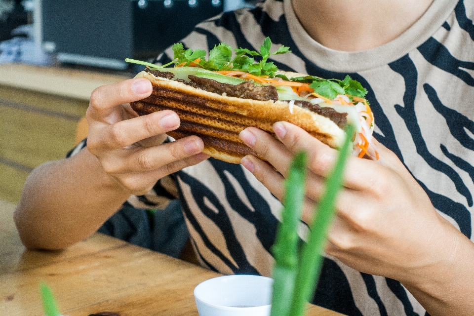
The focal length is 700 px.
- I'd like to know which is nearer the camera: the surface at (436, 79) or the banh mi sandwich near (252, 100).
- the banh mi sandwich near (252, 100)
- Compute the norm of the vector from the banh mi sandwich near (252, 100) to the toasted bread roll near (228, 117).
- roughly 25 mm
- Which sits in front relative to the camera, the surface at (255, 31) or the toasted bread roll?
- the toasted bread roll
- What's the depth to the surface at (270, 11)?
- roughly 759 mm
